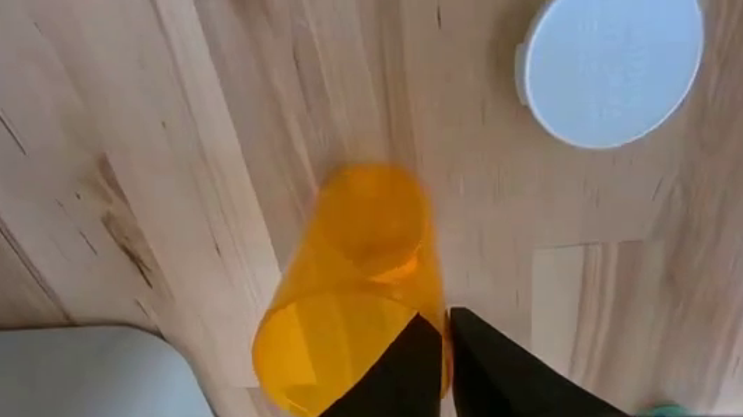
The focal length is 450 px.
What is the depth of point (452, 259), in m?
0.156
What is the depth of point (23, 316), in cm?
17.7
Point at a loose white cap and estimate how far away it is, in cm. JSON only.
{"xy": [609, 66], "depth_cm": 11.7}
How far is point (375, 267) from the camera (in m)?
0.104
